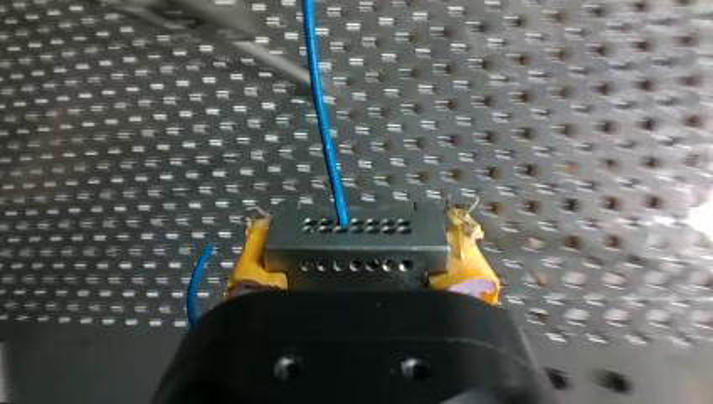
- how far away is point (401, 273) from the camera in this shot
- 0.116 m from the camera.
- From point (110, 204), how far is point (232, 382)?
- Estimated: 0.325 m.
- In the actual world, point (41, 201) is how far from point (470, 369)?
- It comes to 0.390 m.
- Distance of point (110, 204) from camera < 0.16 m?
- no
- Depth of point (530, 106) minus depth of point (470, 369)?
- Point (530, 106) is farther by 0.202 m.
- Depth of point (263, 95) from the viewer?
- Roughly 0.318 m.
